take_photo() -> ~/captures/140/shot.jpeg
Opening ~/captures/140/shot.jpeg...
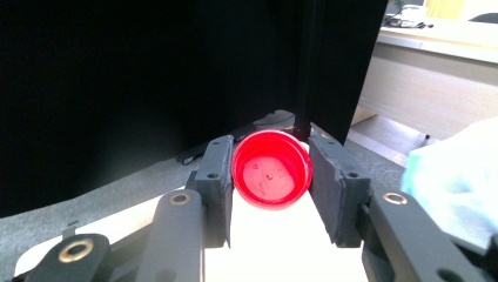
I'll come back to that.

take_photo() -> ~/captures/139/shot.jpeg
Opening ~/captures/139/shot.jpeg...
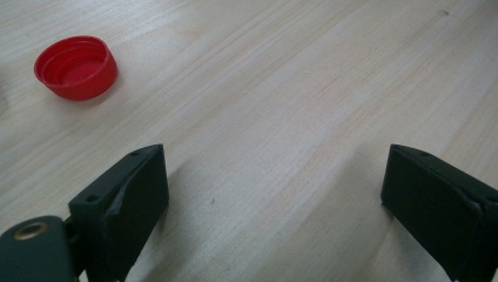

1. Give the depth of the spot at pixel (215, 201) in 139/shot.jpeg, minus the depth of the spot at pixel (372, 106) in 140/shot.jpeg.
-5.3 feet
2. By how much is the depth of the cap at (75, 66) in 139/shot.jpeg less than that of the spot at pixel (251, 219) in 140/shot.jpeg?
1.1 feet
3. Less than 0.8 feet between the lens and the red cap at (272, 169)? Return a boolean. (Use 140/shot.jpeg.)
true
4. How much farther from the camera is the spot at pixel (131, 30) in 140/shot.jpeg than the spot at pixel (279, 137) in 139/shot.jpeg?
3.1 feet
